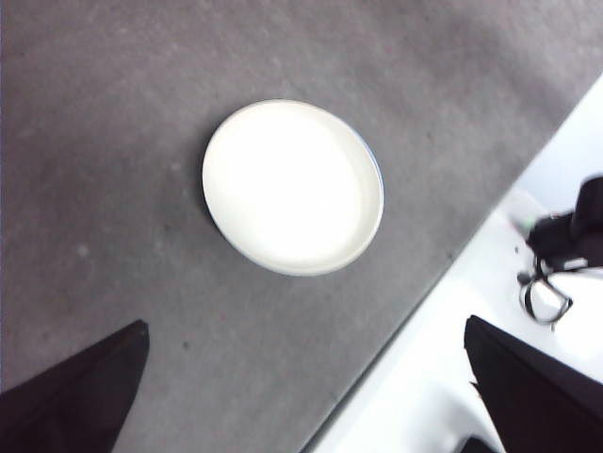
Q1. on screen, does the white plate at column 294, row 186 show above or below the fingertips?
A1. above

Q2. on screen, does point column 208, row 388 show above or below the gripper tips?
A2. below

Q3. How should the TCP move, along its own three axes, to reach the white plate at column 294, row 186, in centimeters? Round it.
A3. 2 centimetres left; 6 centimetres down; 37 centimetres forward

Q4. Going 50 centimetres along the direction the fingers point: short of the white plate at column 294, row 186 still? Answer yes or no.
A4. no

